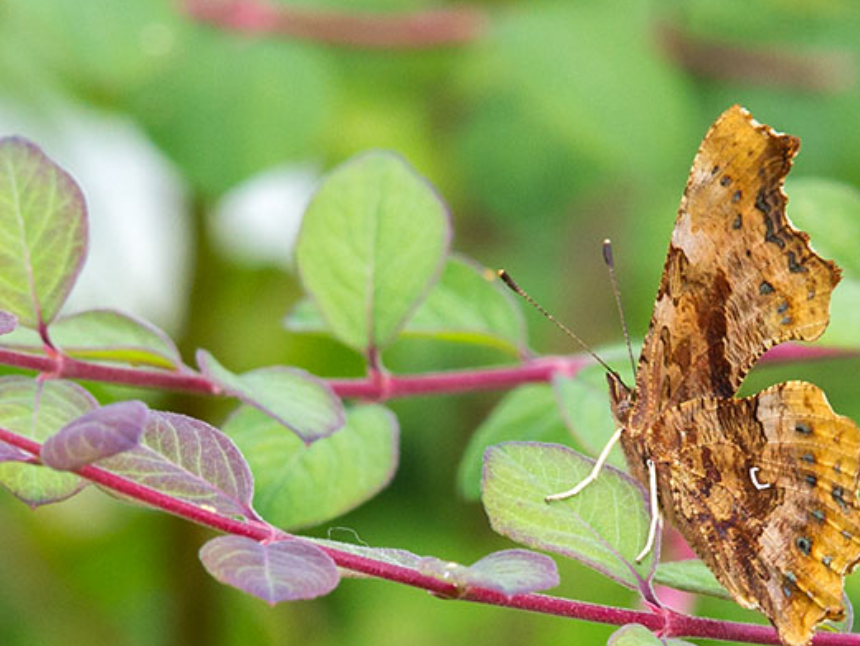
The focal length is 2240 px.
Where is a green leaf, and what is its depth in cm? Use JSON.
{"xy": [372, 247], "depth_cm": 17.3}
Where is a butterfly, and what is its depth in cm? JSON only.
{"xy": [761, 438], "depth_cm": 18.7}
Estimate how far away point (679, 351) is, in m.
0.191
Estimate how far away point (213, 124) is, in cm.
24.9
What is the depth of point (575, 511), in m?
0.157
